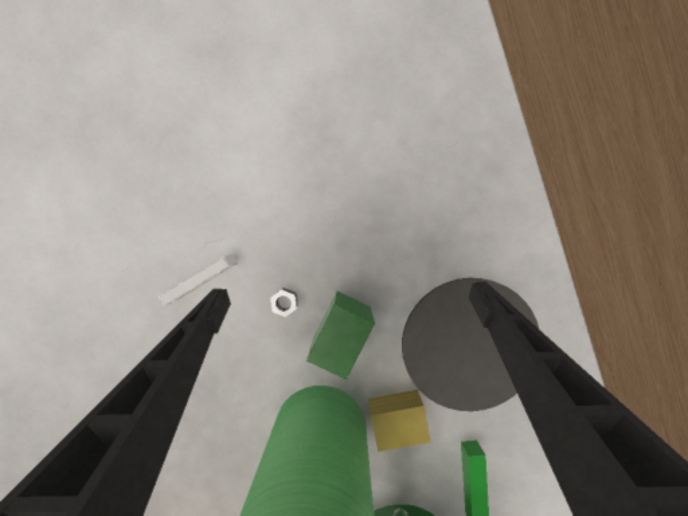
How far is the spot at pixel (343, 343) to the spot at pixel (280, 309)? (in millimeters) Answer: 54
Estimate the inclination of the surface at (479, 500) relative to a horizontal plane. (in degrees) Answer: 1
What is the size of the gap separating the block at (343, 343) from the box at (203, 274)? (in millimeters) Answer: 68
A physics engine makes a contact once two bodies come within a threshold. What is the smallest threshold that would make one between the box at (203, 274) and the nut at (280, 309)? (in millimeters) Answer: 32
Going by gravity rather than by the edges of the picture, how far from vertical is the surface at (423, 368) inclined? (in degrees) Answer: 90
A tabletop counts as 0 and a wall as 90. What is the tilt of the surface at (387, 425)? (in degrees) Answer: 0
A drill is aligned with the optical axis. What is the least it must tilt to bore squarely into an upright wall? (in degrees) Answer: 84
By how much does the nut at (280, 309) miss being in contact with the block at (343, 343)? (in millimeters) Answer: 19
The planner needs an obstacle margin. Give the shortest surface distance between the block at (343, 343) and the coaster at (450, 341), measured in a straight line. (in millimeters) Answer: 27
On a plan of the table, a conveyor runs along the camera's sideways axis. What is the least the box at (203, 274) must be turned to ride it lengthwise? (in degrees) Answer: 31
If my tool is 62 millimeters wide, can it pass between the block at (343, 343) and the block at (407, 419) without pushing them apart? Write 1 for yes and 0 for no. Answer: 0
